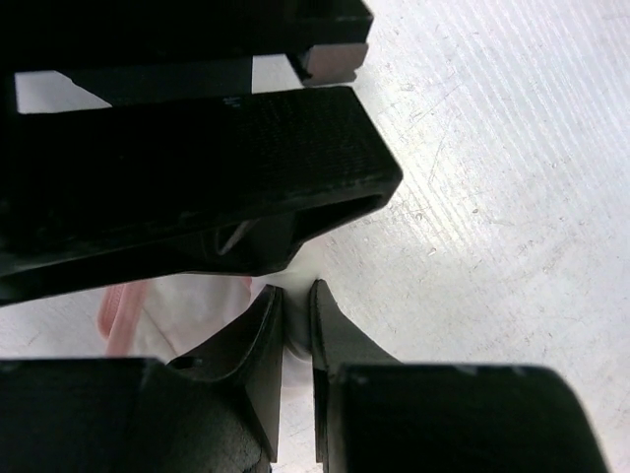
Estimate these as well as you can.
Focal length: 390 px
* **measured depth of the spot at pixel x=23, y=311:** 16 cm.
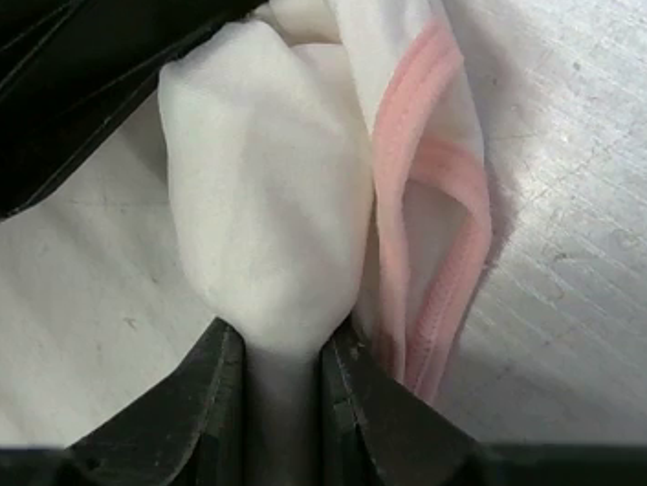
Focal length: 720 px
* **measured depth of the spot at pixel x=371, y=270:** 13 cm.
